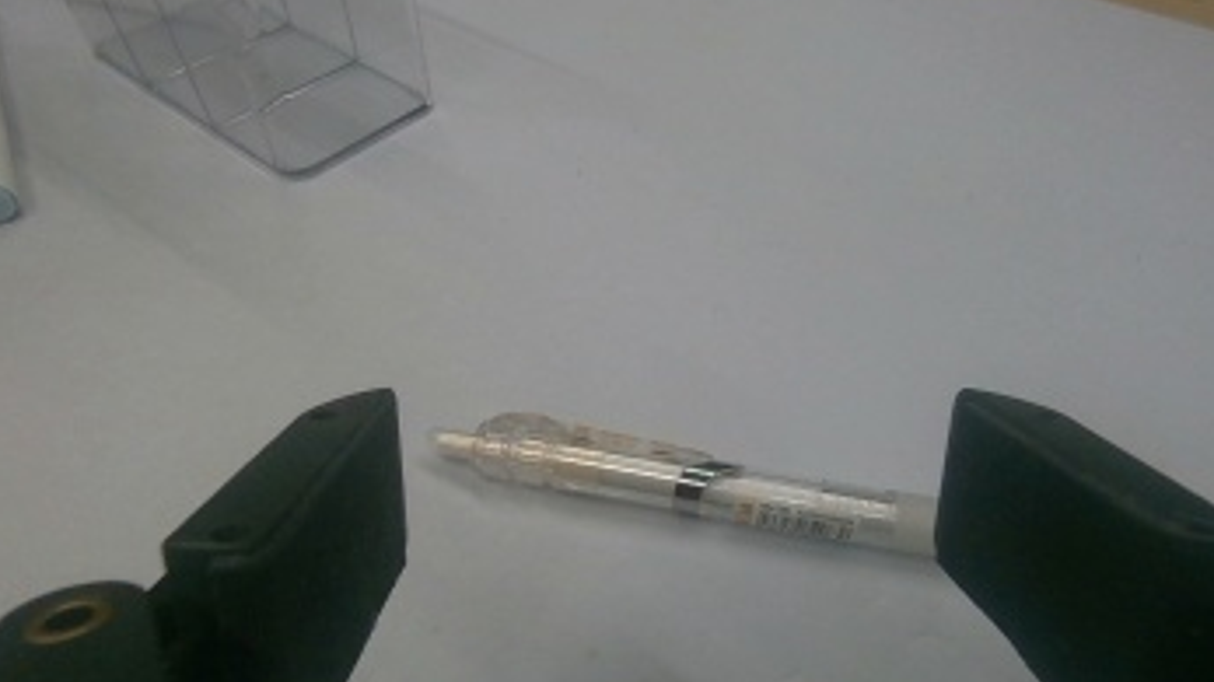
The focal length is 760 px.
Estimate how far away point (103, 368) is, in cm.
18.3
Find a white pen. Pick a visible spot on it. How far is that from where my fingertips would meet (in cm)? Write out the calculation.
Where the fingertips would meet: at (651, 428), depth ≈ 11.2 cm
White pen: at (526, 449), depth ≈ 15.9 cm
Forward = object depth - fingertip depth = 15.9 - 11.2 = 4.7 cm
Right of the fingertips ≈ -2.2 cm
Down from the fingertips ≈ 0.7 cm
Total distance = √(forward² + right² + down²) = √(4.7² + (-2.2)² + 0.7²) = 5.2 cm
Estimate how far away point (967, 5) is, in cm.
30.7
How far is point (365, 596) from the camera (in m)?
0.082
